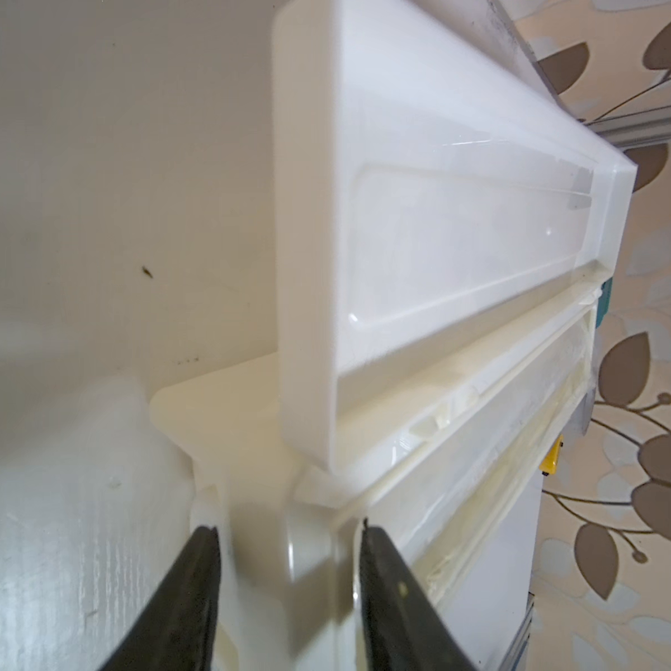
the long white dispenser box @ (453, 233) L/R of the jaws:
Right.
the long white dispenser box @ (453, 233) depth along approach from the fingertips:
4.4 cm.
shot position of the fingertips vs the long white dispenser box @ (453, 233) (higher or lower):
Lower.
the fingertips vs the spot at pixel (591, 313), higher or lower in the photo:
Lower.
